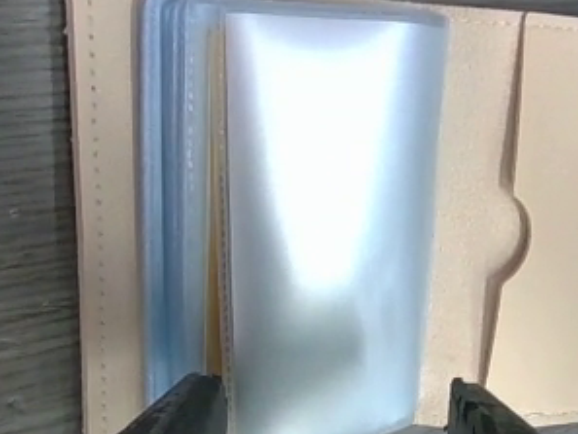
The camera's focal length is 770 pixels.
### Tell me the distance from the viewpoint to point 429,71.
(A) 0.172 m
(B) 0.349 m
(A)

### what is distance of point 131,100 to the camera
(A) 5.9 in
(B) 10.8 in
(A)

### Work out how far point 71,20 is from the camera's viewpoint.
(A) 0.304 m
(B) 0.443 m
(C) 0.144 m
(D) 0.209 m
(C)

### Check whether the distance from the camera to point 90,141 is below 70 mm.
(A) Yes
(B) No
(B)

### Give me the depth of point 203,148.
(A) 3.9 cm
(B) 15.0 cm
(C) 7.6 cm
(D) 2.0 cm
(B)

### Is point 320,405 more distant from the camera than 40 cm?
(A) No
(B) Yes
(A)

